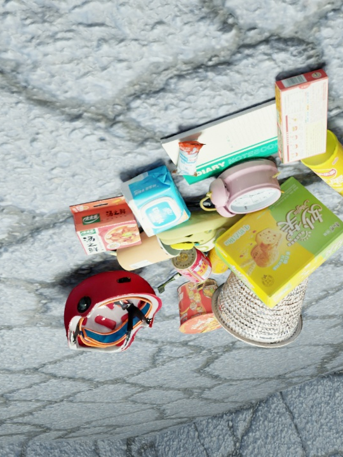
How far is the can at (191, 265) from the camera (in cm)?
127.3
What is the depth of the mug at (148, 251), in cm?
120.0
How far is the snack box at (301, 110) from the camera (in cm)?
91.9
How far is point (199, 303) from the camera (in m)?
1.467
